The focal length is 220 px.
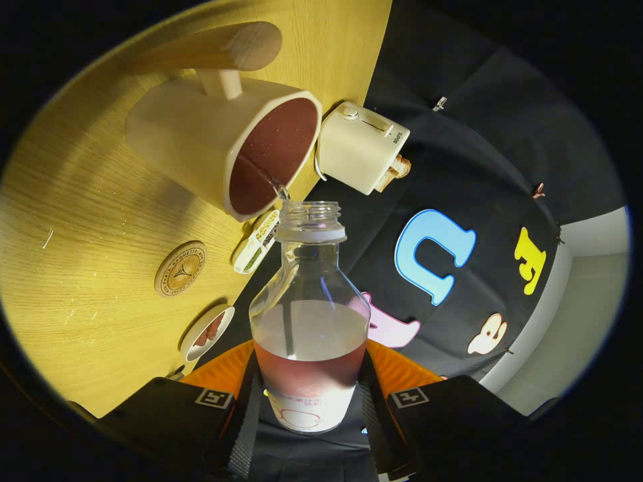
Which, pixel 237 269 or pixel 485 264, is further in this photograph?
pixel 485 264

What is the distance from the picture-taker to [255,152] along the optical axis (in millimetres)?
124

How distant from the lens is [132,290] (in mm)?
154

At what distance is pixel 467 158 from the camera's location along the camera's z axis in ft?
2.600

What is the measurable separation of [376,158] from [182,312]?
0.461m

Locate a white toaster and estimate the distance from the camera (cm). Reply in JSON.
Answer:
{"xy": [364, 148], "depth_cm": 37.3}

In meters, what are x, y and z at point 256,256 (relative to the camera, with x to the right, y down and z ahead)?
(-0.137, 0.036, 0.446)

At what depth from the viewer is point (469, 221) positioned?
0.751 m

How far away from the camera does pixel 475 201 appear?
0.764 metres

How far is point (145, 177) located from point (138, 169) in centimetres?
1.2

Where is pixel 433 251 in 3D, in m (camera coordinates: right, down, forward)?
(0.408, 0.039, 0.725)

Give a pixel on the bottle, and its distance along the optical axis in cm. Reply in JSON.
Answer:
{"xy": [309, 314], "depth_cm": 8.8}

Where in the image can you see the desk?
(81, 268)

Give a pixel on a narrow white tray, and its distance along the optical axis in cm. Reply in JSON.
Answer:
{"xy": [256, 241], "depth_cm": 41.3}

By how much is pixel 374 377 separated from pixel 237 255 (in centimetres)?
33.5

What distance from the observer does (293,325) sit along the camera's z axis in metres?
0.087

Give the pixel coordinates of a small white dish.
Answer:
(207,332)

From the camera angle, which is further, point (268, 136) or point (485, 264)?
point (485, 264)

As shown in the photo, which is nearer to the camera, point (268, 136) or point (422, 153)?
point (268, 136)

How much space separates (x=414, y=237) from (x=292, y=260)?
2.353 feet

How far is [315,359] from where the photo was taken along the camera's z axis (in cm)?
8.4

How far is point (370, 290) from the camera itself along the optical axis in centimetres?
69.6
